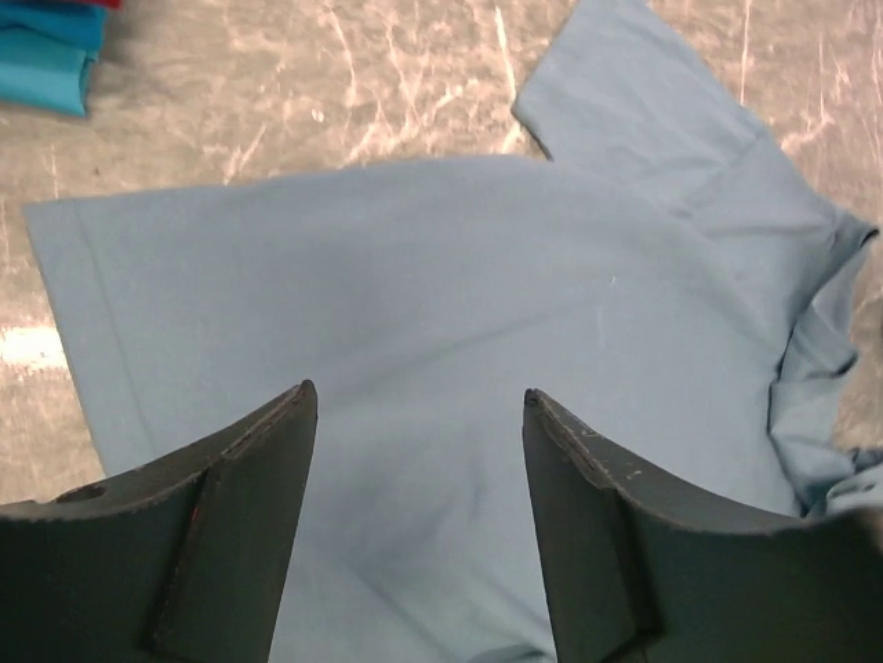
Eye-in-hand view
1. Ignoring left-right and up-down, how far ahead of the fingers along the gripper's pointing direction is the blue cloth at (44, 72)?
Looks like 18.1 centimeters.
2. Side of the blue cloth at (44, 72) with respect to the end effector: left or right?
Pretty sure it's left.
